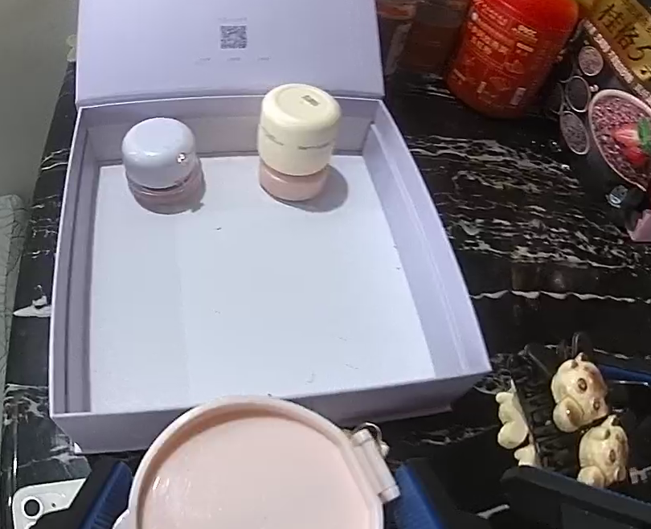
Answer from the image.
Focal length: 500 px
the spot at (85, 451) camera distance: 21.6 centimeters
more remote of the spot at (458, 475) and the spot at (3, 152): the spot at (3, 152)
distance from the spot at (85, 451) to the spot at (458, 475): 20.6 centimeters
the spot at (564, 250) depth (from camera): 38.1 centimeters
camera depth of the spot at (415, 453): 26.0 centimeters
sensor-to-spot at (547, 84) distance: 46.8 centimeters
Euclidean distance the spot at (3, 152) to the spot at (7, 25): 20.9 centimeters
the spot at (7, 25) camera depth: 43.9 centimeters
